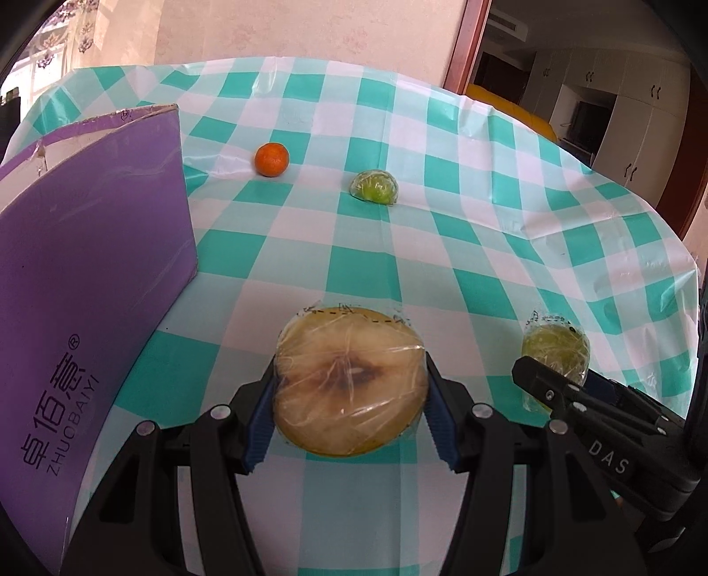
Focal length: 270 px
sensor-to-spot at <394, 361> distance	103 mm
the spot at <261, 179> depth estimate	306 mm
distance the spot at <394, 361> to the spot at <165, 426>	119 mm
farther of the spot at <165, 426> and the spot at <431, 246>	the spot at <431, 246>
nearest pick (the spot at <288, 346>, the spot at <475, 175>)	the spot at <288, 346>
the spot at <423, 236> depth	276 mm
